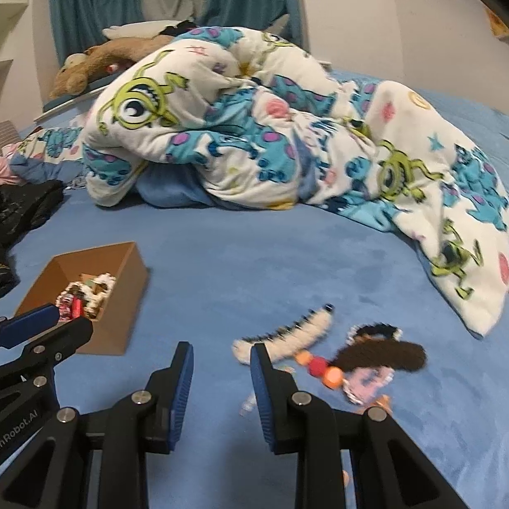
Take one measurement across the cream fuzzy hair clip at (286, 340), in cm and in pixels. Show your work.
Real span ~ 3.6 cm
Opposite edges: (281, 327), (293, 355)
Span in the image = sqrt((293 - 281)**2 + (355 - 327)**2) = 30 px
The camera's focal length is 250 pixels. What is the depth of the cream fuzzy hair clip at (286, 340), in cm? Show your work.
Depth = focal length * real span / span in the image = 250 * 3.6 / 30 = 30.0 cm
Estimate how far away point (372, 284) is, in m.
0.366
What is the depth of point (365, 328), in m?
0.295
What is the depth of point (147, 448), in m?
0.064
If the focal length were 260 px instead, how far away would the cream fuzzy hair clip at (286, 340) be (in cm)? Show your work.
Depth = focal length * real span / span in the image = 260 * 3.6 / 30 = 31.2 cm
